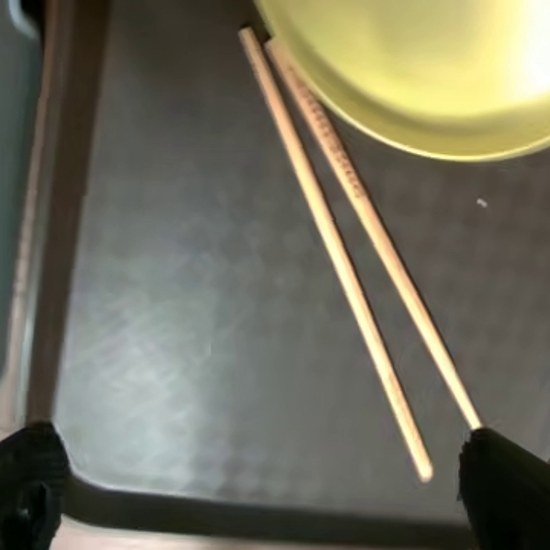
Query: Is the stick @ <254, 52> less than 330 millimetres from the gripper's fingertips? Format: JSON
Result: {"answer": true}
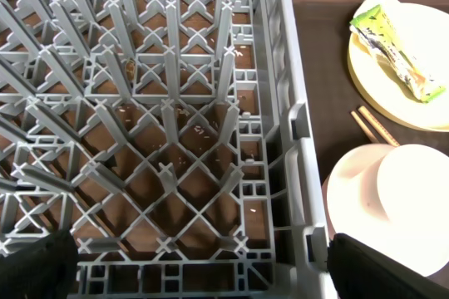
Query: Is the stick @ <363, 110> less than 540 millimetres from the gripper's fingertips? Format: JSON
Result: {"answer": true}
